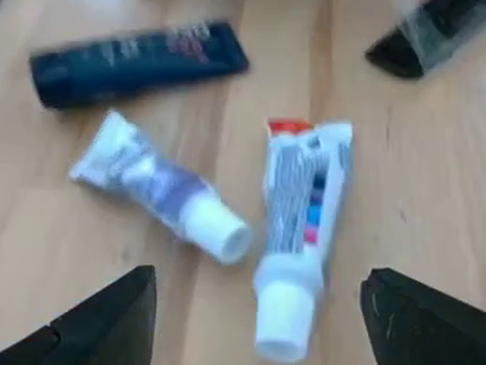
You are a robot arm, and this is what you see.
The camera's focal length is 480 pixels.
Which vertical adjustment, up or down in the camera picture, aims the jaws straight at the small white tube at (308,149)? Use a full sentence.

To face the small white tube at (308,149) head-on, the arm should shift in its camera frame up.

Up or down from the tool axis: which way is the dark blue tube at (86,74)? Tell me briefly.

Shift up.

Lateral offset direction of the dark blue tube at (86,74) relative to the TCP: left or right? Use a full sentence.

Measured against the claw, the dark blue tube at (86,74) lies left.

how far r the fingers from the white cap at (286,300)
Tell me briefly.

The white cap at (286,300) sits 4.0cm from the gripper's fingertips.

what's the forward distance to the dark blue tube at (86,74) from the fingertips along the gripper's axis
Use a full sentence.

The along-axis distance from the fingertips to the dark blue tube at (86,74) works out to 13.4cm.

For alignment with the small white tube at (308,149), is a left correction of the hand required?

No

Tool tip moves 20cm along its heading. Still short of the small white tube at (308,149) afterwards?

No

